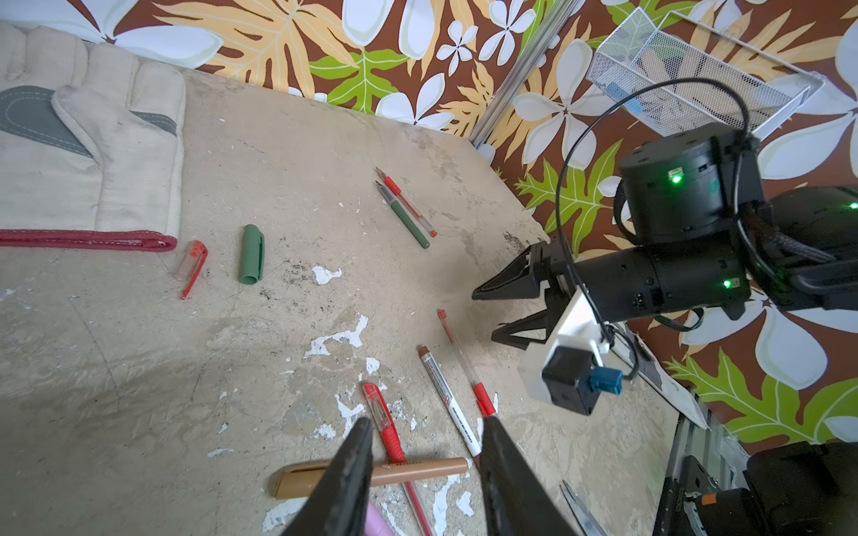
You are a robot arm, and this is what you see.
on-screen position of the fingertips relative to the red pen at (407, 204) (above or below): below
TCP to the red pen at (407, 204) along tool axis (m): 0.378
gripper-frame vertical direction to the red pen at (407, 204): down
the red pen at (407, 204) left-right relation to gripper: left
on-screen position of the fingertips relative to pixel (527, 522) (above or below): above
